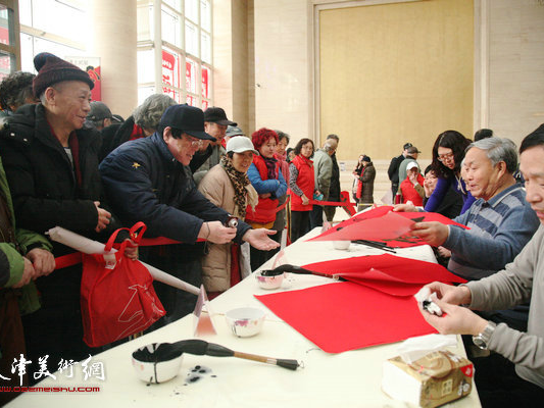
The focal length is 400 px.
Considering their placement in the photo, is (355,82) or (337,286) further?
(355,82)

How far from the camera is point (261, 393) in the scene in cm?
96

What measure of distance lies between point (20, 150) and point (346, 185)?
9839 millimetres

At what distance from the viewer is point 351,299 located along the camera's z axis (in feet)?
5.07

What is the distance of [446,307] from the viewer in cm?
111

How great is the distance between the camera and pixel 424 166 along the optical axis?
421 inches

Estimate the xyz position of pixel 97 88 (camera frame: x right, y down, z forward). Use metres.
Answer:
(-3.21, -2.13, 7.48)

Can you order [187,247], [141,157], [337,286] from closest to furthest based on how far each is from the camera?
[337,286]
[141,157]
[187,247]

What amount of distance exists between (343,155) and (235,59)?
4990 millimetres

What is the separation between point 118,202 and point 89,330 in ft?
2.31

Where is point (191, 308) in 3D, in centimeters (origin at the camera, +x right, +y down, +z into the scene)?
(-51, 67, 258)

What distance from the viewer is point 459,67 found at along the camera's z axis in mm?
10523

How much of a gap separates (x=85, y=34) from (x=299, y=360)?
27.4ft

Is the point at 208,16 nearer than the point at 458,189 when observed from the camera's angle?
No

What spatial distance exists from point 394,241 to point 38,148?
2.10 meters

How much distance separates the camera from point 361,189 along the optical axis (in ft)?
26.8

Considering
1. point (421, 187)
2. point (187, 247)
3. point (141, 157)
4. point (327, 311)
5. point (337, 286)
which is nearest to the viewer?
point (327, 311)

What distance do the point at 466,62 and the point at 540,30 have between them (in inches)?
66.4

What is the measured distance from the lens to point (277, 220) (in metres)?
4.27

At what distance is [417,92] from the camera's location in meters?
10.9

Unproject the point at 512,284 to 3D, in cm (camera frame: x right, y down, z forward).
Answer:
(87, 29, 143)

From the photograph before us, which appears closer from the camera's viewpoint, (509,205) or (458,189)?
(509,205)

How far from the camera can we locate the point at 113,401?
92 centimetres
